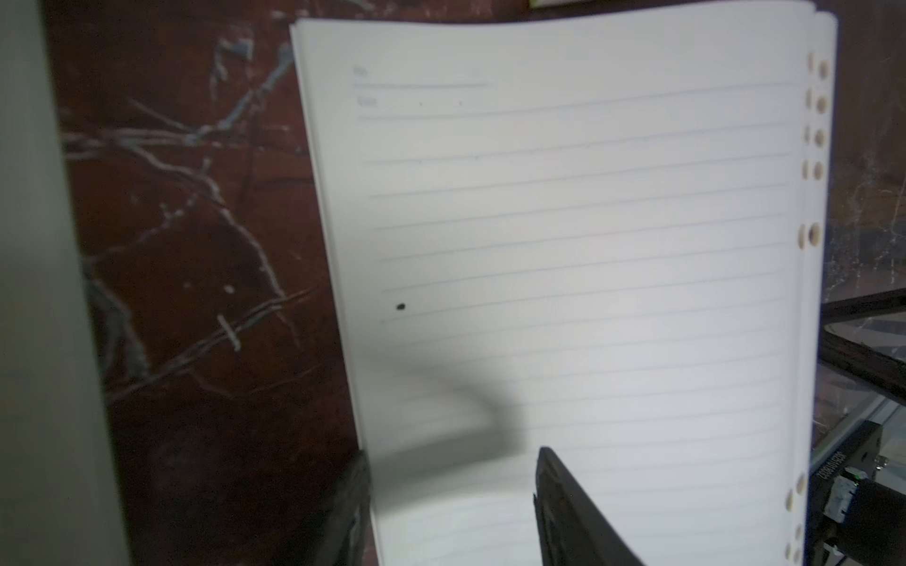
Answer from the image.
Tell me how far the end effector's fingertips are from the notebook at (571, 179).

8.5 cm

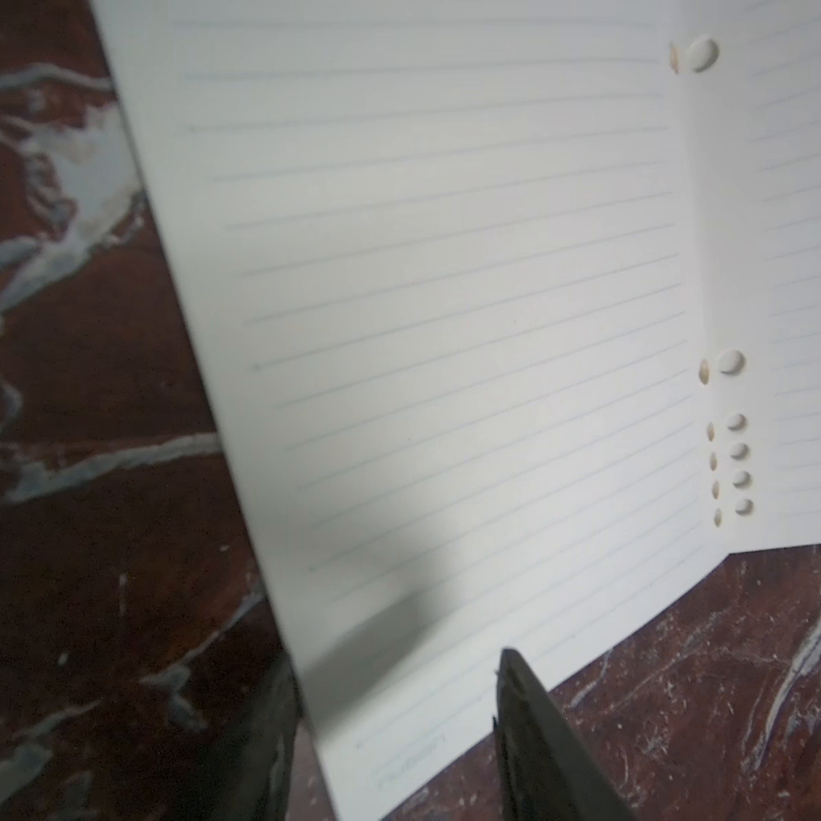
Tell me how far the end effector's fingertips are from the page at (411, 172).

9.9 cm

